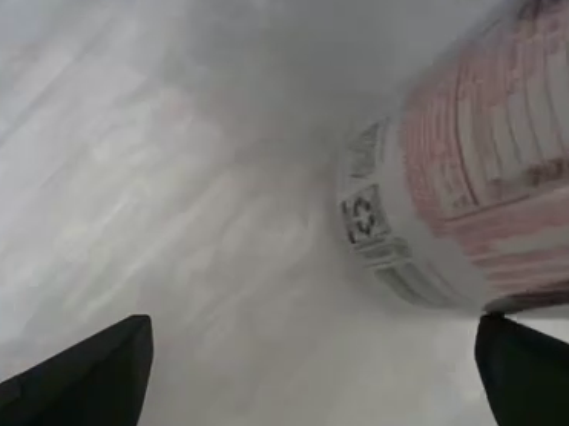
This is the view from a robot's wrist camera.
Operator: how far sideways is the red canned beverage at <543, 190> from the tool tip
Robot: Right 3.3 centimetres.
